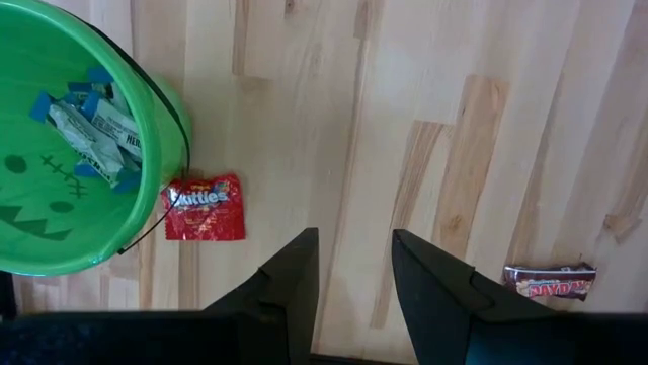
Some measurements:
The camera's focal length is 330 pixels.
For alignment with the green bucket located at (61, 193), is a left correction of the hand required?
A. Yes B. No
A. Yes

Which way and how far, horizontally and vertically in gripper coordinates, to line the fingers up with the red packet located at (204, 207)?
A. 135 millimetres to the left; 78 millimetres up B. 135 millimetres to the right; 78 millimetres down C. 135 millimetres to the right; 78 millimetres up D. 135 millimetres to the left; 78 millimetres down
D. 135 millimetres to the left; 78 millimetres down

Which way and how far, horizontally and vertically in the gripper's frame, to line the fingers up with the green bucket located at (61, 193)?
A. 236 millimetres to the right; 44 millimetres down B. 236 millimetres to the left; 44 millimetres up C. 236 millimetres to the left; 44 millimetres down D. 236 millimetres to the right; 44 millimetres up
C. 236 millimetres to the left; 44 millimetres down

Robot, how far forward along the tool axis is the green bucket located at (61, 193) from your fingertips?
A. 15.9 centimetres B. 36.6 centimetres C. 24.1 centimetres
A. 15.9 centimetres

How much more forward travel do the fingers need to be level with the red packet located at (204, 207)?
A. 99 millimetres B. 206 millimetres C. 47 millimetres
B. 206 millimetres

